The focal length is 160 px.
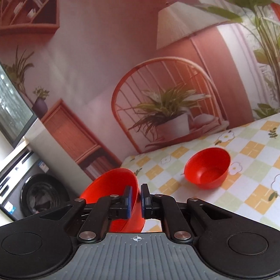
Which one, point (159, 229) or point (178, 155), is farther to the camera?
point (178, 155)

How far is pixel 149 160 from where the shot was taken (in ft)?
2.03

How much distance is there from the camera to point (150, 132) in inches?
27.34

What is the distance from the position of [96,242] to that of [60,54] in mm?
687

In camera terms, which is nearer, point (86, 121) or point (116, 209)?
point (116, 209)

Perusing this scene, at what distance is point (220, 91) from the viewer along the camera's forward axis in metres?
0.53

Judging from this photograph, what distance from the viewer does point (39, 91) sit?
0.63 m

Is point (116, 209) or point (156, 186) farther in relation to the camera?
point (156, 186)

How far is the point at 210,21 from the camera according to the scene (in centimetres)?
39.0

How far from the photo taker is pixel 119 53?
20.02 inches

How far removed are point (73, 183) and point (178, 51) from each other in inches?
57.04

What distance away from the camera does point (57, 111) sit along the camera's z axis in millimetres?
675

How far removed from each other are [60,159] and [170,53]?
1250 millimetres

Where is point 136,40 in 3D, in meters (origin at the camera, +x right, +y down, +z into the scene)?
(-0.010, -0.340, 0.476)

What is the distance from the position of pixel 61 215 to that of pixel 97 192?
129 mm

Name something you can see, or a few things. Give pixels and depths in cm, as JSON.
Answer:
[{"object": "small red bowl", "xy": [207, 170], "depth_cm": 39.3}]

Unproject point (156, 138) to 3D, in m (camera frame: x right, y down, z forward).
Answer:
(0.073, -0.006, 0.712)

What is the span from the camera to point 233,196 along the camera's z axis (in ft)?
0.95
